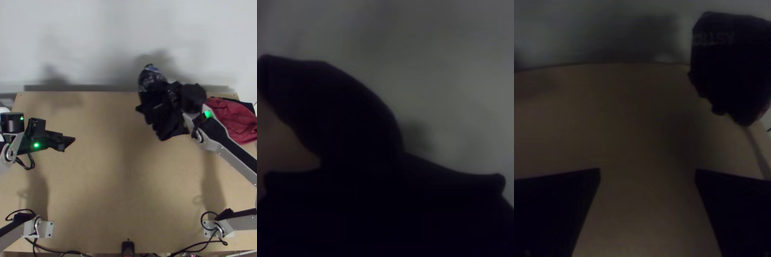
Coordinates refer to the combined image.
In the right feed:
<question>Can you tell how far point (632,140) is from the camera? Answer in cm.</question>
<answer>35.7</answer>
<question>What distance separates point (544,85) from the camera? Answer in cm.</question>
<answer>34.5</answer>
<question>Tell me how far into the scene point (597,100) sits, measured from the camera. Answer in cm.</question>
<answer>38.2</answer>
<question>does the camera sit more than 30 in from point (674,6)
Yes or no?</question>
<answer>no</answer>
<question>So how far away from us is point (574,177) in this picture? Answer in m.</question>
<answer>0.073</answer>
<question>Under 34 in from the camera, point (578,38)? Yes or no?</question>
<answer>yes</answer>
